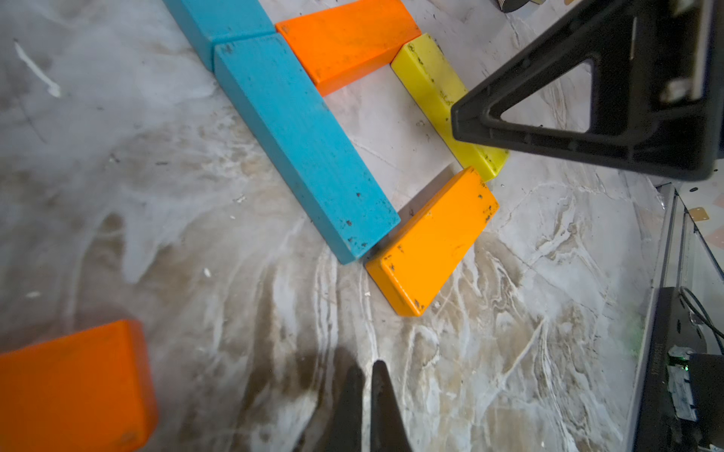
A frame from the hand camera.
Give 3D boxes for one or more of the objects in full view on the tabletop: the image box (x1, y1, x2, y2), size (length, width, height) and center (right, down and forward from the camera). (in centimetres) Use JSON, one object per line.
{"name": "blue wooden block", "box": [215, 34, 400, 264], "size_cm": [8.6, 2.9, 1.5], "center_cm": [-2.2, -2.7, 10.5]}

